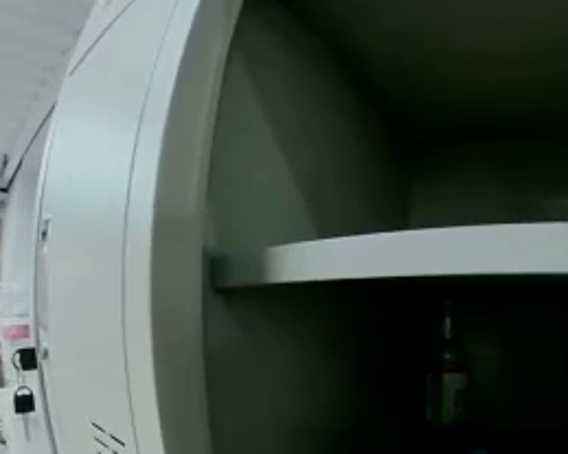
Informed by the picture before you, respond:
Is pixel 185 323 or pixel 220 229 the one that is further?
pixel 220 229

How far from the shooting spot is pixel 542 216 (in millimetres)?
364

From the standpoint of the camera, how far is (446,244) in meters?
0.127

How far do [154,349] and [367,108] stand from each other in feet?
1.152

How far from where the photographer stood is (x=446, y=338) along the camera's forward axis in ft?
1.204

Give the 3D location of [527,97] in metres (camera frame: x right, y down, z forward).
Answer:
(0.262, -0.175, 0.330)

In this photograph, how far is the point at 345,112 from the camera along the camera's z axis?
0.365 meters

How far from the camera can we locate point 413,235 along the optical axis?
0.453 feet

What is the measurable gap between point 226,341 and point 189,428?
0.227 ft

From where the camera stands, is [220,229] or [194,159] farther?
[220,229]

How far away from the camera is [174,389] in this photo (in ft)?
0.525

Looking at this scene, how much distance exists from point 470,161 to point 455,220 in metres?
0.093

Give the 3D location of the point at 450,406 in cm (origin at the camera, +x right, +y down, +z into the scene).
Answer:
(19.7, 22.0, 33.3)

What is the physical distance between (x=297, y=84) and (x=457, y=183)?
287mm

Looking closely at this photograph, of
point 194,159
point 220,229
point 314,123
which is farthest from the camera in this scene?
point 314,123

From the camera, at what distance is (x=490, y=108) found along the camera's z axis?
1.228 feet

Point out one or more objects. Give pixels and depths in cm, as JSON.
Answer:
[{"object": "open locker", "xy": [185, 202], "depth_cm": 18.4}, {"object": "inner shelf", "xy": [490, 255], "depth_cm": 11.4}]

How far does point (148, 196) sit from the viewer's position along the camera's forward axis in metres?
0.181
